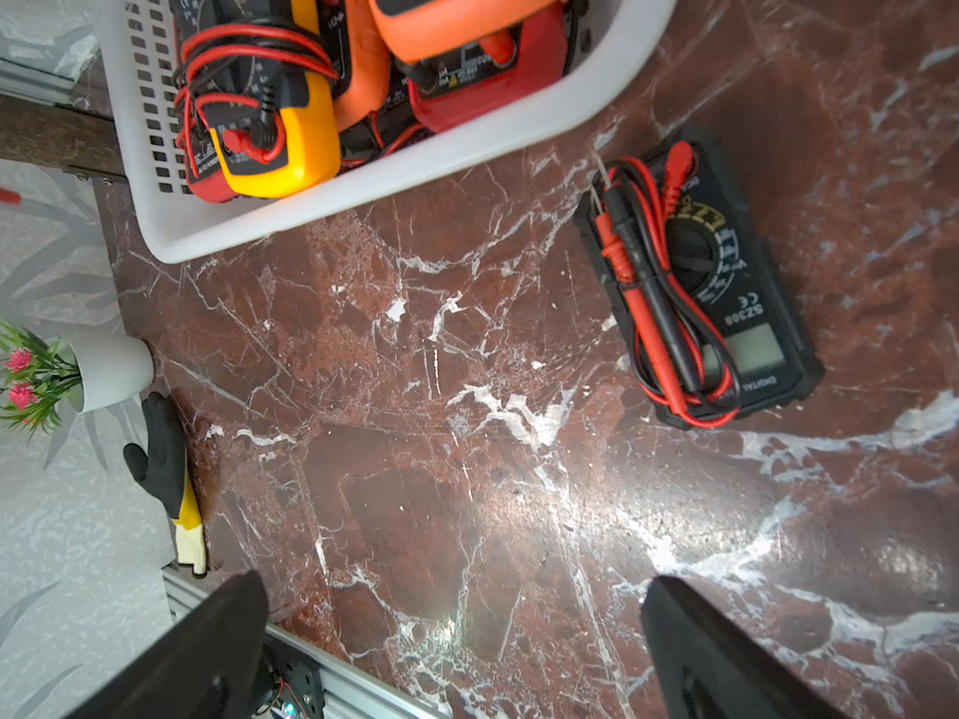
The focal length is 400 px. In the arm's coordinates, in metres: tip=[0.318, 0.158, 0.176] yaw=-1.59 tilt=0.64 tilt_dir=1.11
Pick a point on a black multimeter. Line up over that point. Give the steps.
Black multimeter: at (726, 271)
Where the gripper would land: (617, 403)
Gap right in the picture ≈ 0.044 m
Gap up in the picture ≈ 0.070 m
Picture right, in the arm's axes = (cos(yaw), sin(yaw)) = (cos(-1.59), sin(-1.59)) = (-0.019, -1.000)
Picture up, in the arm's axes = (-sin(yaw), cos(yaw)) = (1.000, -0.019)
Move = gap right · picture right + gap up · picture up = 0.044 · (-0.019, -1.000) + 0.070 · (1.000, -0.019) = (0.069, -0.045) m
New position = tip + move = (0.318, 0.158) + (0.069, -0.045) = (0.387, 0.113) m
Distance to move = √(0.069² + (-0.045)²) = 0.082 m
Lined up already (within 0.02 m)? 0.082 ≥ 0.02, so no
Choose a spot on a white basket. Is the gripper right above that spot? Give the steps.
White basket: at (135, 28)
Where the gripper would land: (617, 403)
Gap right in the picture ≈ -0.322 m
Gap up in the picture ≈ 0.225 m
Picture right, in the arm's axes = (cos(yaw), sin(yaw)) = (cos(-1.59), sin(-1.59)) = (-0.019, -1.000)
Picture up, in the arm's axes = (-sin(yaw), cos(yaw)) = (1.000, -0.019)
Move = gap right · picture right + gap up · picture up = -0.322 · (-0.019, -1.000) + 0.225 · (1.000, -0.019) = (0.231, 0.318) m
New position = tip + move = (0.318, 0.158) + (0.231, 0.318) = (0.549, 0.476) m
Distance to move = √(0.231² + 0.318²) = 0.393 m
Lined up (within 0.02 m)? 0.393 ≥ 0.02, so no
